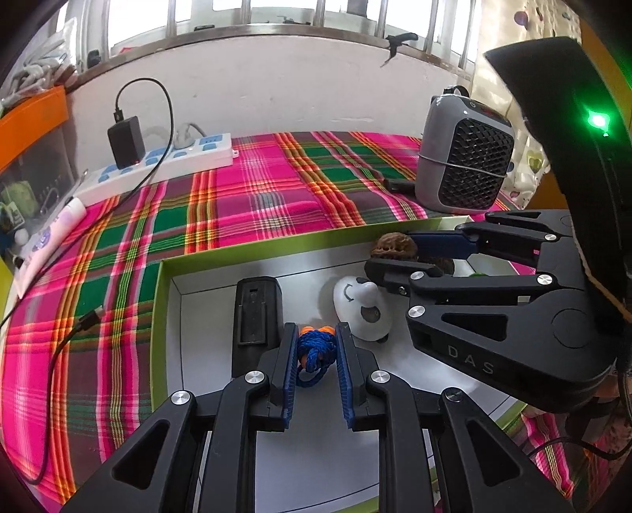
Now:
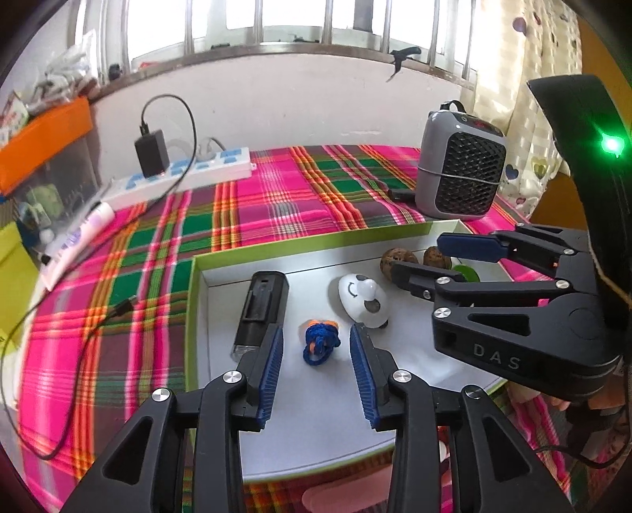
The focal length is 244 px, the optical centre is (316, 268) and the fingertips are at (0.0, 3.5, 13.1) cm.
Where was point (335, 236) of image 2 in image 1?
[328, 233]
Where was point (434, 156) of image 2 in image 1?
[439, 144]
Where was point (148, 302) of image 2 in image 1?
[115, 313]
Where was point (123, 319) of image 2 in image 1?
[89, 333]
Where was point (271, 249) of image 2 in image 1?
[255, 250]
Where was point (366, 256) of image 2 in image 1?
[365, 256]
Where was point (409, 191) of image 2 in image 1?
[406, 181]
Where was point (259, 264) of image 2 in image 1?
[239, 267]
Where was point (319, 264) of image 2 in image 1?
[312, 267]
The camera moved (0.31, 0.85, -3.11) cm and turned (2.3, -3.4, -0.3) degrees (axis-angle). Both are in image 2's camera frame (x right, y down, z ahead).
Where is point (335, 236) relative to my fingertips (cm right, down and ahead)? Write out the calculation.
In image 1: (328, 233)
Lens distortion: small
Without the rotation = (328, 233) rotated by (-2.3, 3.4, 0.3) degrees = (343, 243)
Parallax in x = 343 - 335 = 8 px, too small to triangulate
Depth by eye ≈ 18.1 cm
Right of the camera = (x - centre x) · depth / focal length = (335 - 316) · 18.1 / 244 = 1.4 cm
Down from the camera = (y - centre y) · depth / focal length = (236 - 268) · 18.1 / 244 = -2.4 cm
Offset = (right, down, depth) - fingertips = (1.4, -2.4, 18.1) - (0.0, 3.5, 13.1) = (1.4, -5.9, 5.0) cm
Would the fingertips close on that exact spot? no
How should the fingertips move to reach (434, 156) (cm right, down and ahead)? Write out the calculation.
In image 1: (439, 144)
Lens distortion: too large to triangulate
Depth by eye ≈ 21.1 cm
Right of the camera ≈ 12.2 cm
Down from the camera ≈ -11.6 cm
Offset = (right, down, depth) - fingertips = (12.2, -11.6, 21.1) - (0.0, 3.5, 13.1) = (12.2, -15.1, 8.0) cm
Would the fingertips close on that exact spot? no
